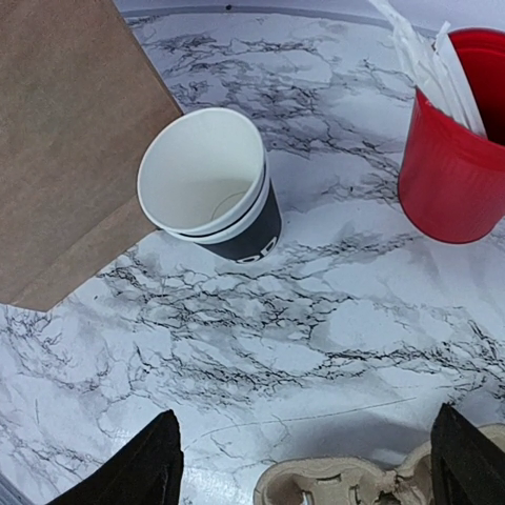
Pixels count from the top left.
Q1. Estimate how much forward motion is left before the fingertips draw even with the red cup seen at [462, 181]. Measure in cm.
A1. 14.5 cm.

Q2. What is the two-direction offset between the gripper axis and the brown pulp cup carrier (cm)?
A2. Right: 7.6 cm, then down: 16.2 cm.

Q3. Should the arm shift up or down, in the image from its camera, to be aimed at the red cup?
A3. Up.

